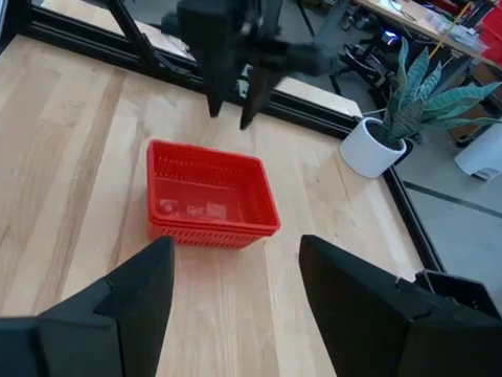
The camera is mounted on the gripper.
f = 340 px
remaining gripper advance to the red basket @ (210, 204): 331 mm
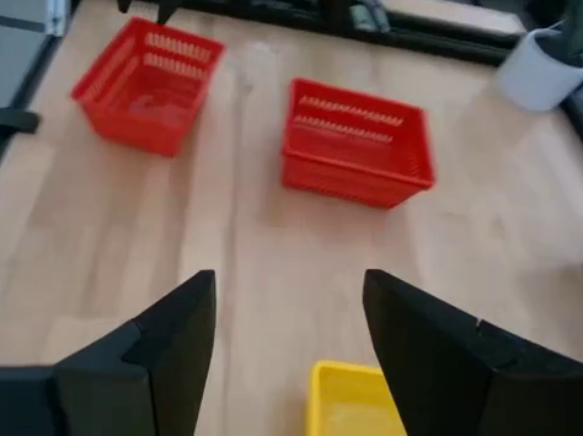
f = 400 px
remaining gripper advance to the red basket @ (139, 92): 388 mm
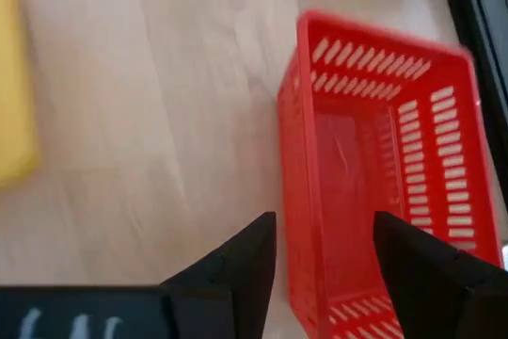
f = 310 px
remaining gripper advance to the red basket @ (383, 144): 99 mm
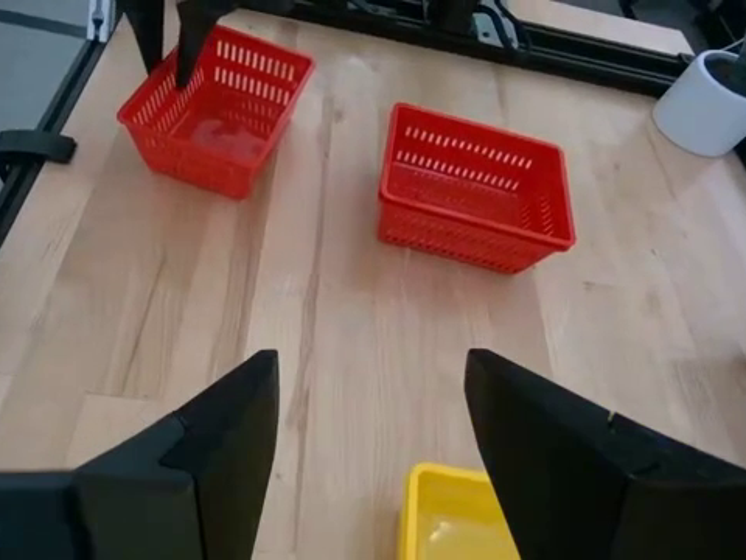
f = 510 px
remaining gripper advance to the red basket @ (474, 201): 361 mm
